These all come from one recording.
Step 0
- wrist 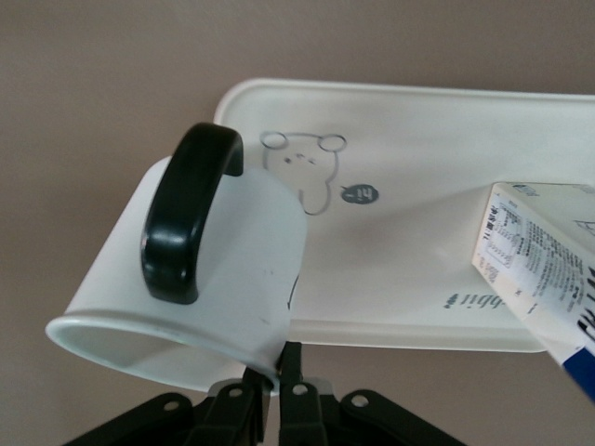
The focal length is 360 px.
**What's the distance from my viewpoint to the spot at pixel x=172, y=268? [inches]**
4.0 inches

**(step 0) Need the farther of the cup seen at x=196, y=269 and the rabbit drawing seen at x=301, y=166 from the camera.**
The rabbit drawing

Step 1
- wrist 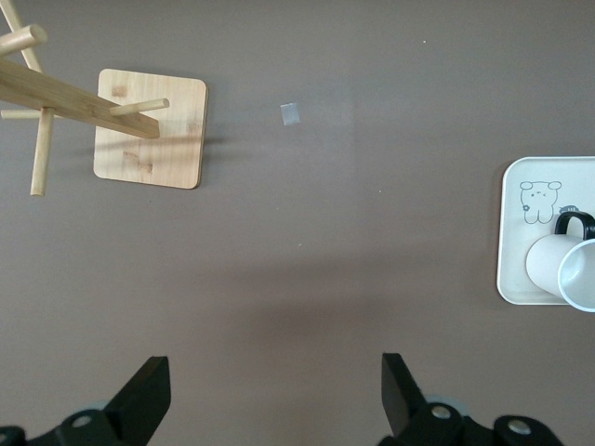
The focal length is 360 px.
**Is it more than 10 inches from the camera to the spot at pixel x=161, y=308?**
Yep

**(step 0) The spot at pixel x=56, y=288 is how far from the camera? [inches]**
12.6 inches

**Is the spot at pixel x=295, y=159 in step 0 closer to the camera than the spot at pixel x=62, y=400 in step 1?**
Yep

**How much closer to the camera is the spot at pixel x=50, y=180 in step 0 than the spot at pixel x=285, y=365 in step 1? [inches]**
11.8 inches

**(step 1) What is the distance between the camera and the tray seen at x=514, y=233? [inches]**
21.1 inches

